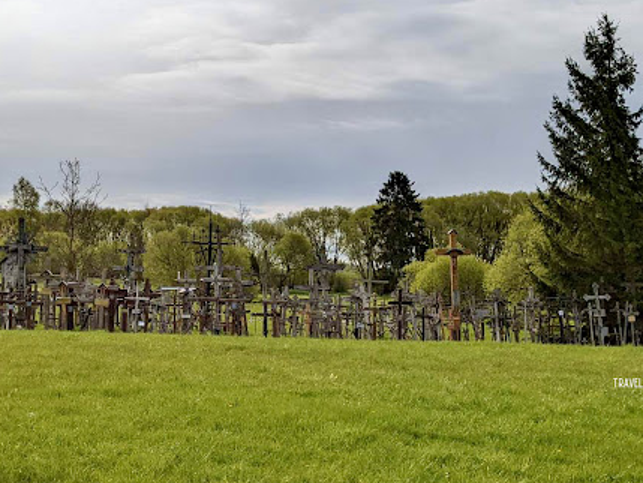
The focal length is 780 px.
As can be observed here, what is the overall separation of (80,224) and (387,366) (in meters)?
45.6

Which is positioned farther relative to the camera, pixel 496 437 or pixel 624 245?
pixel 624 245

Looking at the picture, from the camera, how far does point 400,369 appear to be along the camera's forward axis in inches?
670

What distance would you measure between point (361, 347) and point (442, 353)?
233 centimetres

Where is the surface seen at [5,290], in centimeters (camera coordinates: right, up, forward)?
(-1416, -219, 3464)

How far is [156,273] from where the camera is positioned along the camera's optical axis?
6996cm

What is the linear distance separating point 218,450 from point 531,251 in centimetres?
4441

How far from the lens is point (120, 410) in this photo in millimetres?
11348

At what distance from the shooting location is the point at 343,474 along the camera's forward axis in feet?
28.5

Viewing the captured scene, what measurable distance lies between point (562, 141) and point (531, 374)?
27.7 metres

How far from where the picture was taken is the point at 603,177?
1571 inches

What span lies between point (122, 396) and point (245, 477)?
15.2 ft

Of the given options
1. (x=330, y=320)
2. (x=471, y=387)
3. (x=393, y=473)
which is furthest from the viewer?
(x=330, y=320)

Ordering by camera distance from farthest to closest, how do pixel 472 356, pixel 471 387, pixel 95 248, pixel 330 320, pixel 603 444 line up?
pixel 95 248, pixel 330 320, pixel 472 356, pixel 471 387, pixel 603 444

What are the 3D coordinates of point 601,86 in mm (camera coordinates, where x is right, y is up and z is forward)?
(14583, 8048, 40870)

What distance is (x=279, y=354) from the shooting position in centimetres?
1925

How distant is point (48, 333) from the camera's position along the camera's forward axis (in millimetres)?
22951

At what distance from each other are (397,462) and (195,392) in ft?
15.4

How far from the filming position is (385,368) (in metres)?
17.2

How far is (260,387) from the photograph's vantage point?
44.4 feet

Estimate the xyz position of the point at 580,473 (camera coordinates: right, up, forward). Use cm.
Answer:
(311, -278, 919)

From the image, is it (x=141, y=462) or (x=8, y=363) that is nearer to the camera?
(x=141, y=462)

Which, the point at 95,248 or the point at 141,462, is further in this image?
the point at 95,248
